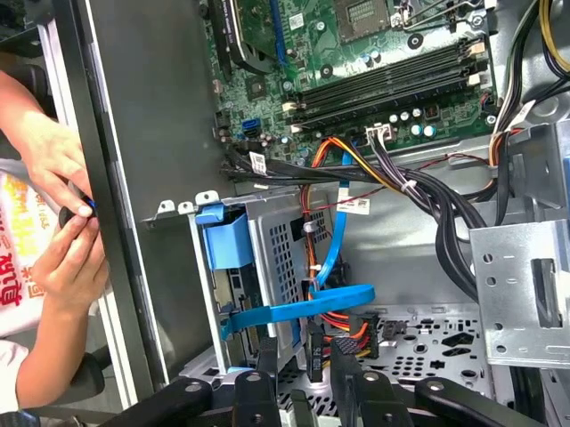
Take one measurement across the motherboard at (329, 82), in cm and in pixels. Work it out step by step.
Actual span: about 24.9 cm
Endpoints: (213, 82), (493, 82)
Span in the image = 493 - 213 = 280 px
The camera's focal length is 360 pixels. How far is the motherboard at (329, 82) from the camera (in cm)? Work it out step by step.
Distance from the camera = focal length * actual span / span in the image = 360 * 24.9 / 280 = 32.0 cm
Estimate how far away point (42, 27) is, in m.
0.50
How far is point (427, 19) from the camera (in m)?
0.26
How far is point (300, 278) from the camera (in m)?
0.26
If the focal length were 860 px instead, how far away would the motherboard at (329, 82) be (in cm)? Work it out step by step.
Distance from the camera = focal length * actual span / span in the image = 860 * 24.9 / 280 = 76.5 cm
